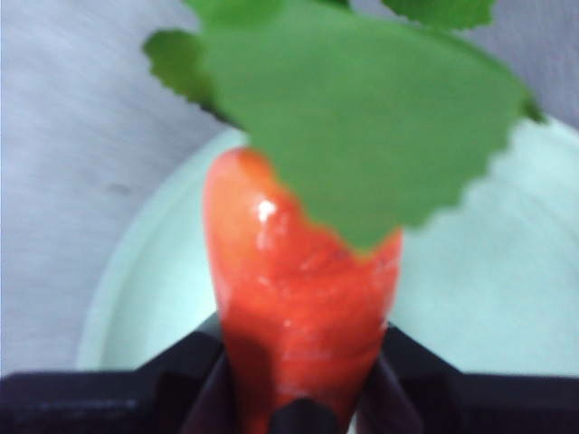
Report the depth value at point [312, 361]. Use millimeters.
75

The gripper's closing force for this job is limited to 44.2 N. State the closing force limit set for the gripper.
44.2 N

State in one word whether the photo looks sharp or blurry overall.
Blurry

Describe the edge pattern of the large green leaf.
The leaf has a jagged, toothed edge.

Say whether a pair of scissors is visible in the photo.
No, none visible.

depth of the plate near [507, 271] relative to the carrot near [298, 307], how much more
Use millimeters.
73

